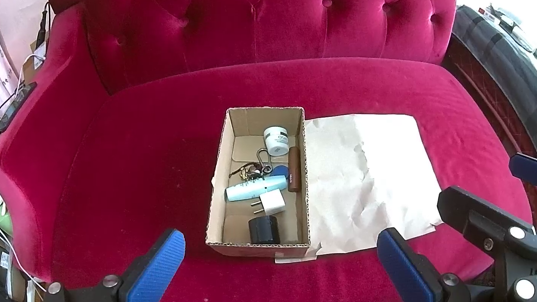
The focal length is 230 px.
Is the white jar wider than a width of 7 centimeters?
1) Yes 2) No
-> 2) No
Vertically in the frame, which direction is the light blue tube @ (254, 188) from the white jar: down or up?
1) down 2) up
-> 1) down
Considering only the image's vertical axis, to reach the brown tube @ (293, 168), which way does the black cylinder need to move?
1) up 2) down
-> 1) up
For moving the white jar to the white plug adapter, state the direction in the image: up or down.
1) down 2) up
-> 1) down
